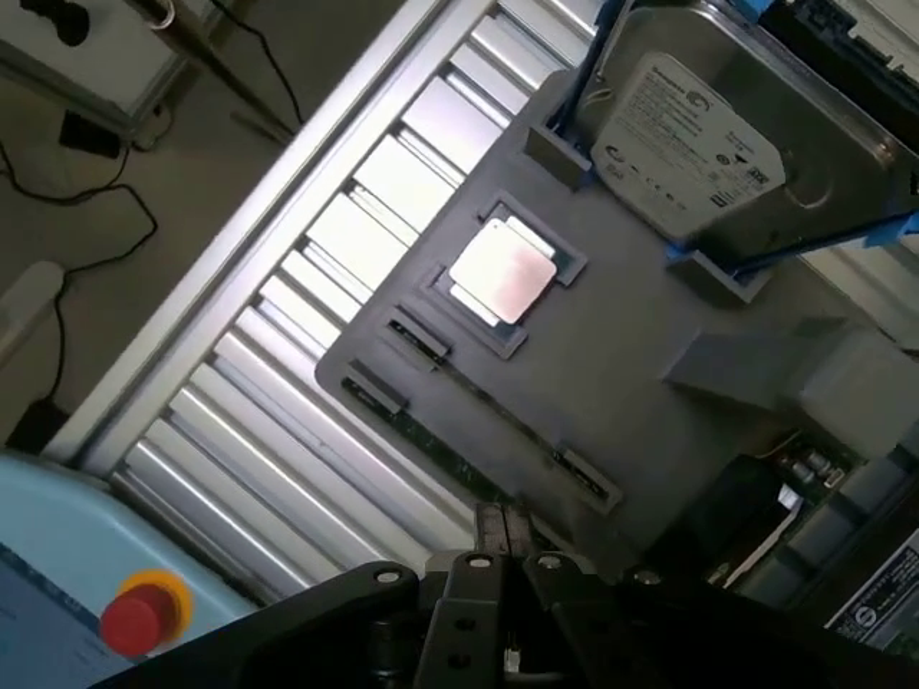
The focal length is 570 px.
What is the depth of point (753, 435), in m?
0.29
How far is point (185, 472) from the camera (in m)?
0.31
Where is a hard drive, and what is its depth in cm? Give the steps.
Position in the image: (707, 125)
Endpoints: (609, 44), (837, 235)
Apparent span = √((837 - 609)² + (235 - 44)²) = 297 px
True span ≈ 9.7 cm
Depth = focal length · true span / apparent span = 570 · 9.7 / 297 = 18.6 cm
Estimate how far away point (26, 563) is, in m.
0.27
